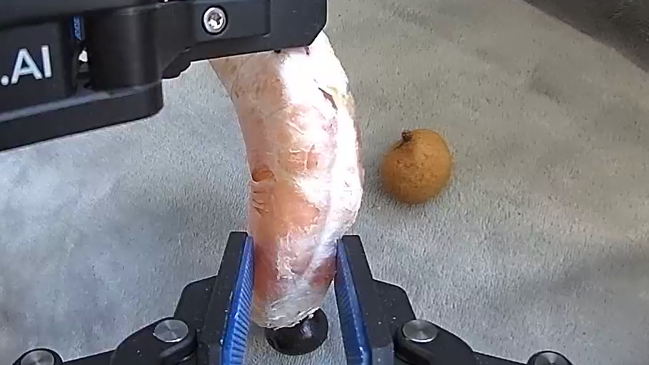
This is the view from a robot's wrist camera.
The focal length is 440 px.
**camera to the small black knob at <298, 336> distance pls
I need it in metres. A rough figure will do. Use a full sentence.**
The small black knob at <298, 336> sits 0.16 m from the camera.

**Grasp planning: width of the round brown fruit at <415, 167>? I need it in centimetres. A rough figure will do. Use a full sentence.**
For the round brown fruit at <415, 167>, the width is 3 cm.

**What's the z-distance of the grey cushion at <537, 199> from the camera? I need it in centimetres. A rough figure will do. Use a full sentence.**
Along the camera's viewing axis, the grey cushion at <537, 199> is 16 cm out.

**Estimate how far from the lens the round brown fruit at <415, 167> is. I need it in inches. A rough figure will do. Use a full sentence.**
From where the picture was taken, the round brown fruit at <415, 167> is about 6 in away.

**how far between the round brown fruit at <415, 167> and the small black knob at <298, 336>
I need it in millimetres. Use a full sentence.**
The segment joining the round brown fruit at <415, 167> and the small black knob at <298, 336> has a length of 78 mm.

